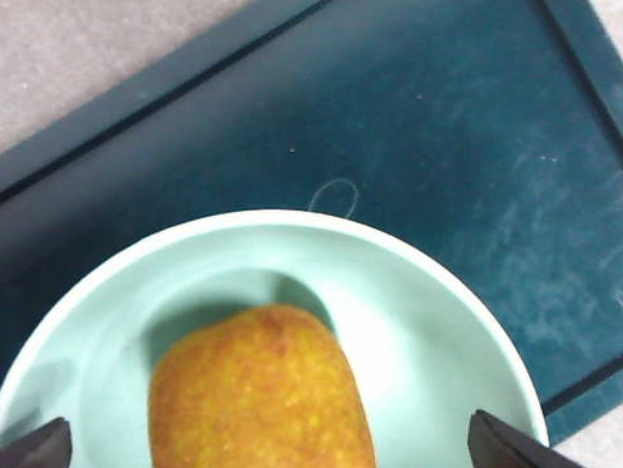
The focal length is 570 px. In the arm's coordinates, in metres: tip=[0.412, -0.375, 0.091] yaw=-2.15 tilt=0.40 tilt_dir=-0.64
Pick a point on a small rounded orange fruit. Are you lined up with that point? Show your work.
Small rounded orange fruit: at (261, 442)
Spot straight below the gripper: (276, 423)
Offset right in the image ~ -0.003 m
Offset up in the image ~ -0.004 m
Image right, in the arm's axes = (cos(yaw), sin(yaw)) = (cos(-2.15), sin(-2.15)) = (-0.547, -0.837)
Image up, in the arm's axes = (-sin(yaw), cos(yaw)) = (0.837, -0.547)
Move = offset right * image right + offset up * image up = -0.003 * (-0.547, -0.837) + (-0.004) * (0.837, -0.547) = (-0.002, 0.005) m
Target = tip + move = (0.412, -0.375) + (-0.002, 0.005) = (0.410, -0.370) m
Distance to move = sqrt((-0.002)**2 + 0.005**2) = 0.005 m
Lined up (within 0.02 m)? 0.005 < 0.02, so yes
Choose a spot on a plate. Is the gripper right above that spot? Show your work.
Plate: at (431, 358)
Spot straight below the gripper: (276, 423)
Offset right in the image ~ 0.045 m
Offset up in the image ~ 0.013 m
Image right, in the arm's axes = (cos(yaw), sin(yaw)) = (cos(-2.15), sin(-2.15)) = (-0.547, -0.837)
Image up, in the arm's axes = (-sin(yaw), cos(yaw)) = (0.837, -0.547)
Move = offset right * image right + offset up * image up = 0.045 * (-0.547, -0.837) + 0.013 * (0.837, -0.547) = (-0.014, -0.045) m
Target = tip + move = (0.412, -0.375) + (-0.014, -0.045) = (0.398, -0.420) m
Distance to move = sqrt((-0.014)**2 + (-0.045)**2) = 0.047 m
Lined up (within 0.02 m)? 0.047 >= 0.02, so no
